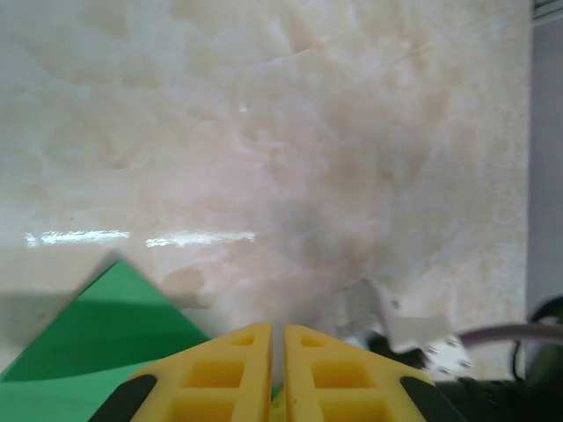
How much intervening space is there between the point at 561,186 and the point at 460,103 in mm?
348

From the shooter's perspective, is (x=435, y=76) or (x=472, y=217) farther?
(x=472, y=217)

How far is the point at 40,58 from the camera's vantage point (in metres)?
0.154

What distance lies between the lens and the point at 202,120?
0.204m

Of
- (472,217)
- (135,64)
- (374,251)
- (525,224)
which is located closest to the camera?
(135,64)

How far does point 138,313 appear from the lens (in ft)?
0.600

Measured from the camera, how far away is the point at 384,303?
17.0 cm

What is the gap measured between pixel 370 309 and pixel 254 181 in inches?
4.31

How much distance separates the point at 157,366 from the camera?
6.8 centimetres

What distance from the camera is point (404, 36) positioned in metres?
0.330

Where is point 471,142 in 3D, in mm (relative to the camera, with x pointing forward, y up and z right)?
(421, 87, 240)

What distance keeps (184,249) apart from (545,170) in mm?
680

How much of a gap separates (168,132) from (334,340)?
15.3cm

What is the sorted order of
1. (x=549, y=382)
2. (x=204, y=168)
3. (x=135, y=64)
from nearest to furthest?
1. (x=549, y=382)
2. (x=135, y=64)
3. (x=204, y=168)

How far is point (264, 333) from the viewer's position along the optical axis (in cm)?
8.2

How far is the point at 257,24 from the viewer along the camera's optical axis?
0.742 feet

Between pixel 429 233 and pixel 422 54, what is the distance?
18.4cm

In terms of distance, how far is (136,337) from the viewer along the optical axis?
0.183m

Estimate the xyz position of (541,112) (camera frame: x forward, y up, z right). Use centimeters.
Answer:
(61.4, 18.1, 47.7)

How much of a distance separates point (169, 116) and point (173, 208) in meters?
0.051

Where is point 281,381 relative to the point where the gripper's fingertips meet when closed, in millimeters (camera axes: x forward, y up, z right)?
(148, -84, 3)

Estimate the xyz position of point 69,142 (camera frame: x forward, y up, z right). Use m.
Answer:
(0.162, 0.034, -0.098)

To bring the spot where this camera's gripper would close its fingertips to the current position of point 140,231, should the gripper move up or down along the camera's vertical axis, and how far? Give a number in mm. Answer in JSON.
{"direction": "up", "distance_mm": 25}

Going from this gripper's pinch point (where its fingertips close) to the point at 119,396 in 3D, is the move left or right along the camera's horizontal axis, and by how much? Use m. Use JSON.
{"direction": "left", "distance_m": 0.027}

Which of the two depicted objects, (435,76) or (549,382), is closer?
(549,382)

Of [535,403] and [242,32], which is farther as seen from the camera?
[242,32]

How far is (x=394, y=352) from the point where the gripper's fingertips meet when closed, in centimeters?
8.0
